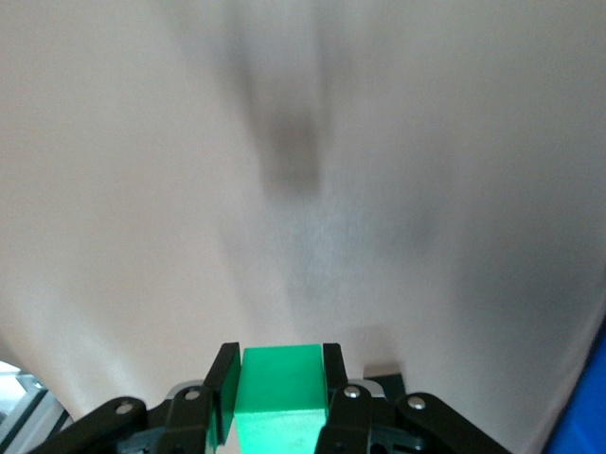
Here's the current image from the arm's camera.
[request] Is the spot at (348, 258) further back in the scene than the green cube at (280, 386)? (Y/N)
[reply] Y
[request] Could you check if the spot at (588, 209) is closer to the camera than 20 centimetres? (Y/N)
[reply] N
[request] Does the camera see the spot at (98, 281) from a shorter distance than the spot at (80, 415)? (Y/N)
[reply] Y
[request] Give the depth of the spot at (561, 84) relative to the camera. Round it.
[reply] roughly 20 centimetres
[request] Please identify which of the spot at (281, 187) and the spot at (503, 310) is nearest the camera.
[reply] the spot at (281, 187)
